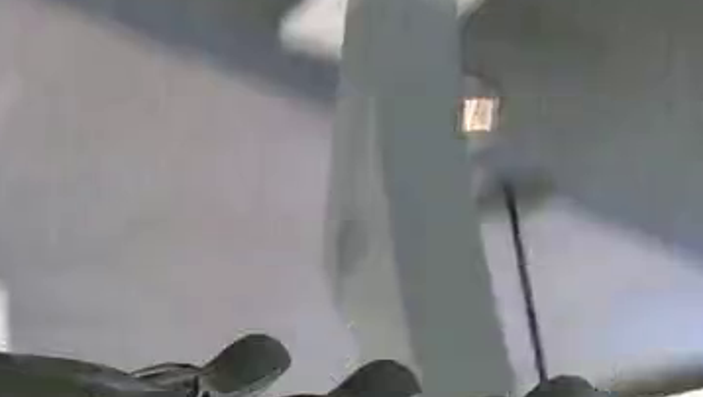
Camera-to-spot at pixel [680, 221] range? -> About 3.03 m.
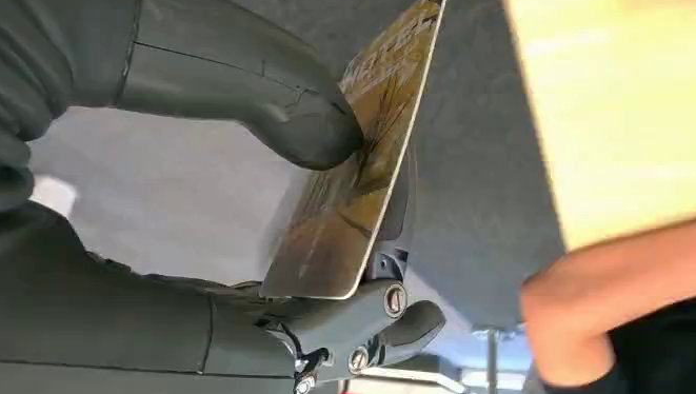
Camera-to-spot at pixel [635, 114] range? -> About 0.31 m.
